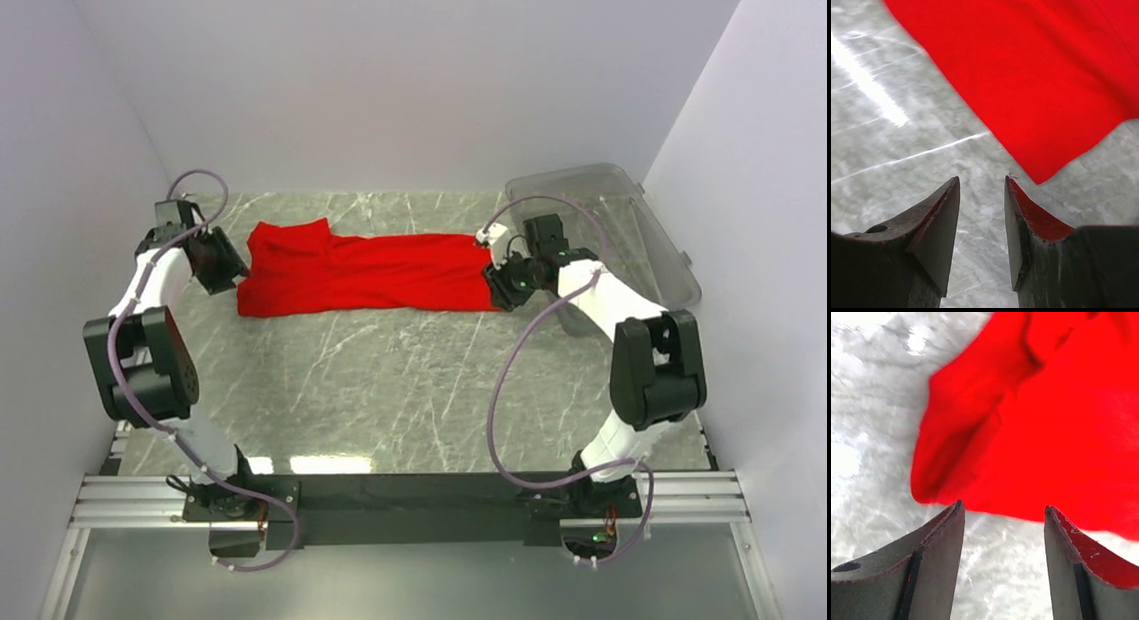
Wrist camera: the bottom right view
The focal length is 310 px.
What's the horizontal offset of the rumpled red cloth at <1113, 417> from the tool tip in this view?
8 centimeters to the right.
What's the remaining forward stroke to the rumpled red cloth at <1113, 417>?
11 centimeters.
